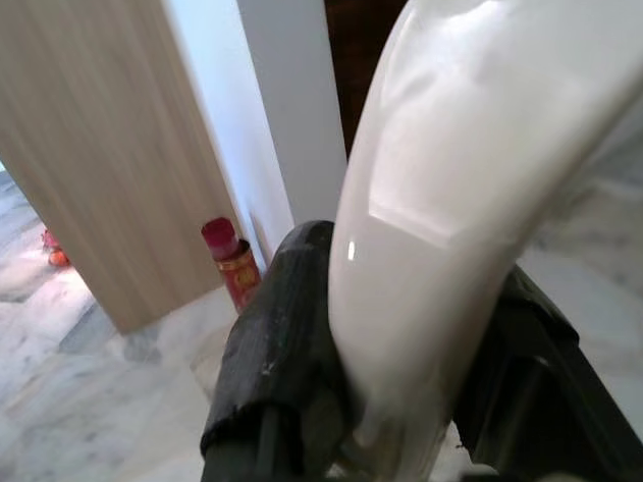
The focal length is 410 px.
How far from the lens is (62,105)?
2.843 ft

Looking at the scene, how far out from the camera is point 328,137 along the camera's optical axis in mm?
746

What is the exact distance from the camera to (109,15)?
33.14 inches

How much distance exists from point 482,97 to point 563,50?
0.042 ft

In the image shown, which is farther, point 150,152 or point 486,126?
point 150,152

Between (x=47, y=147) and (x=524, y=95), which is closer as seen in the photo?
(x=524, y=95)

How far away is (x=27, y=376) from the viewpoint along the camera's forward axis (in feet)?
3.72

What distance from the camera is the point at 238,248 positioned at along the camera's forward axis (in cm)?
101.0

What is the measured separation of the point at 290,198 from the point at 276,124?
0.470ft

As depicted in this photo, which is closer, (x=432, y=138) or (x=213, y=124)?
(x=432, y=138)

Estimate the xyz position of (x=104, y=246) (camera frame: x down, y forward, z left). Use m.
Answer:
(0.013, 1.038, 0.550)

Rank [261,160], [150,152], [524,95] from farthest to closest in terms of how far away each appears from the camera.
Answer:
[150,152]
[261,160]
[524,95]

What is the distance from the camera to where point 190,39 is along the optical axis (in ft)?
2.70

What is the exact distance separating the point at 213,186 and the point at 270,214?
1.061 feet

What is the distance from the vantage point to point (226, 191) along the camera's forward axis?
3.779 ft

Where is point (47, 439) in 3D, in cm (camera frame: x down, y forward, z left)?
(45.9, 95.3, 63.3)

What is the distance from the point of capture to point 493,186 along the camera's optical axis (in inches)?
2.75

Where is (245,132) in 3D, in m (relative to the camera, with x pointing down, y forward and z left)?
(-0.207, 0.782, 0.146)

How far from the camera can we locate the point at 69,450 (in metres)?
0.92

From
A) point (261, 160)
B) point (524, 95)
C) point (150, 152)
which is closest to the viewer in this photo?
point (524, 95)

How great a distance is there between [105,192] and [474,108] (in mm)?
1064

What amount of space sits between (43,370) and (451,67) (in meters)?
1.39
